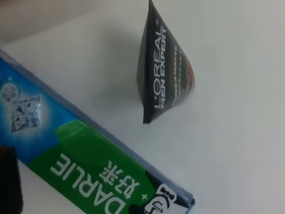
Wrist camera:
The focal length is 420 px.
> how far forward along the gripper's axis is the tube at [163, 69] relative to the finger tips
About 0.158 m.
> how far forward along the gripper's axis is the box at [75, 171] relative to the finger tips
About 0.182 m.
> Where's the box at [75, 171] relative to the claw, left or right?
Left.
